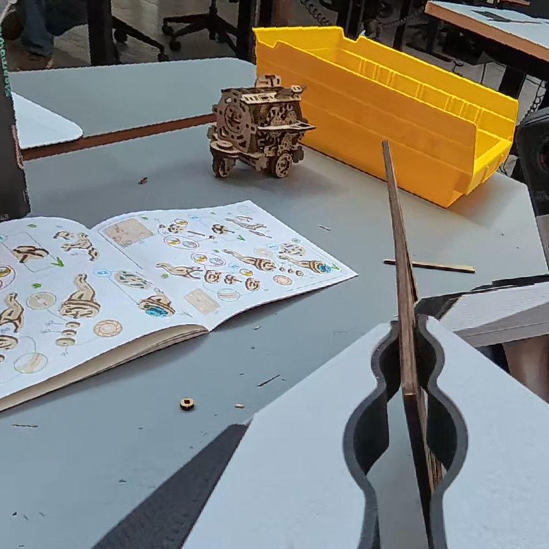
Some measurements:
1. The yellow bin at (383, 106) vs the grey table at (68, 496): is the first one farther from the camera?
Yes
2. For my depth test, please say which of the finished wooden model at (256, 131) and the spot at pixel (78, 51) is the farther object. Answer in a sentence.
The spot at pixel (78, 51) is more distant.
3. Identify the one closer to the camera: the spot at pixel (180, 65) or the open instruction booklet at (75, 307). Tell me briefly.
the open instruction booklet at (75, 307)
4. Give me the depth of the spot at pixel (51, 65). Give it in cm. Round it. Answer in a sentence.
It's 320 centimetres away.
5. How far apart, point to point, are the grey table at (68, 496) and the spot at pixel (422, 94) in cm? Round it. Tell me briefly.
roughly 71 centimetres
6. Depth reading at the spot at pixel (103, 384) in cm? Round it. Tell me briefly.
Somewhere near 33 centimetres.
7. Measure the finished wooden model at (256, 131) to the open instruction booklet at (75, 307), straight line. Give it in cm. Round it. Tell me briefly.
approx 27 centimetres
